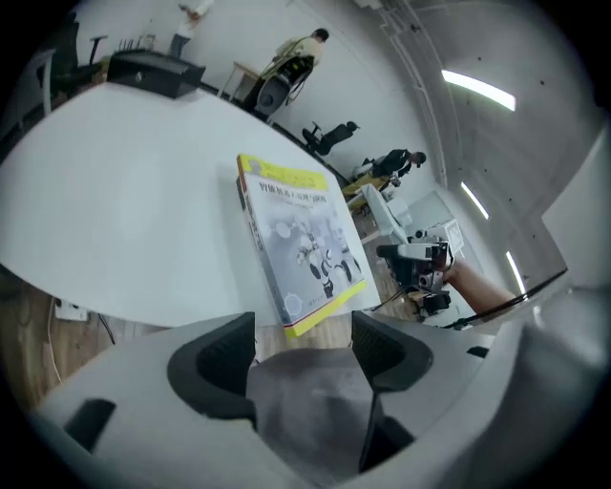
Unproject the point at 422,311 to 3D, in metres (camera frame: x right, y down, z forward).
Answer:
(3.218, 1.899, 3.123)

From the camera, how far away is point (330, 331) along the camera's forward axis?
1.17 m

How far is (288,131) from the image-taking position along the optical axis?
8.708 feet

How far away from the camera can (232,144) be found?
26.4 cm

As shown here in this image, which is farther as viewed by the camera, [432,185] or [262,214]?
[432,185]

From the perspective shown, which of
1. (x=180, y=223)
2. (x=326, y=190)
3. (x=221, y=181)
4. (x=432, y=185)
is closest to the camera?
(x=180, y=223)

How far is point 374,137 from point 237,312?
4094 mm

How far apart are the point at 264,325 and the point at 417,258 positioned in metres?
0.27

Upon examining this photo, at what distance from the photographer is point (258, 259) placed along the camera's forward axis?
0.20 meters

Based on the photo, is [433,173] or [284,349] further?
[433,173]

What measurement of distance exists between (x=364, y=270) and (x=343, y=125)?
9.649 ft

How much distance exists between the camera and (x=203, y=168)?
19.3 cm

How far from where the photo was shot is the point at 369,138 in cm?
284.3

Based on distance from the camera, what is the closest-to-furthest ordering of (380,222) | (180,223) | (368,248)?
(180,223) < (380,222) < (368,248)

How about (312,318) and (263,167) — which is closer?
(312,318)

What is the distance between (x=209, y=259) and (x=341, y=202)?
505 mm

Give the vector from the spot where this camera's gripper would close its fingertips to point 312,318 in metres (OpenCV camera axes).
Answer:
(0.001, 0.039, 0.056)

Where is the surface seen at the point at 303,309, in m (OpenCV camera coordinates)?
(-0.003, 0.079, 0.162)

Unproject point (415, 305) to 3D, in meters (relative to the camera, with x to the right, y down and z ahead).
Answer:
(3.111, 1.758, 3.323)

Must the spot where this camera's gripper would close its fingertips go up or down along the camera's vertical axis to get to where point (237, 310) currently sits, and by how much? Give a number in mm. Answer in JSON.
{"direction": "down", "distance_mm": 25}

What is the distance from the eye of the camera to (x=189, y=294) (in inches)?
4.82

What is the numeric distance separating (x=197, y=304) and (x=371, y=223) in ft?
13.54

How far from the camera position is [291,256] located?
0.19 metres

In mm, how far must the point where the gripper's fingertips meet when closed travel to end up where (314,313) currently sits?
71

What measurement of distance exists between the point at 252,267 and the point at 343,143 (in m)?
3.79

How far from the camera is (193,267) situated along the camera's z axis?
0.448ft

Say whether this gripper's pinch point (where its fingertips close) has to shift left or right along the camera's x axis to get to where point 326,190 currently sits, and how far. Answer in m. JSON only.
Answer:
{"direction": "right", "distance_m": 0.039}
